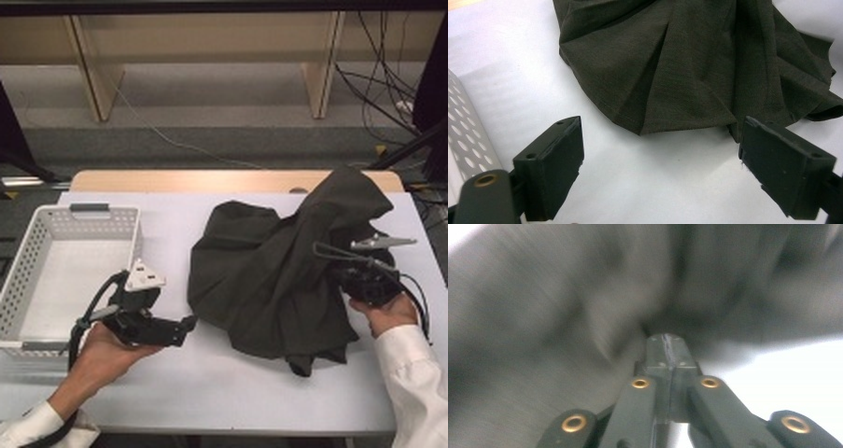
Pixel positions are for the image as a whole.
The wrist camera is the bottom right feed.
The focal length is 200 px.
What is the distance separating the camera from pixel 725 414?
5.9 cm

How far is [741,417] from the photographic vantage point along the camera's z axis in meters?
0.058

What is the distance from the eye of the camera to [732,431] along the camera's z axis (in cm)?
5.4
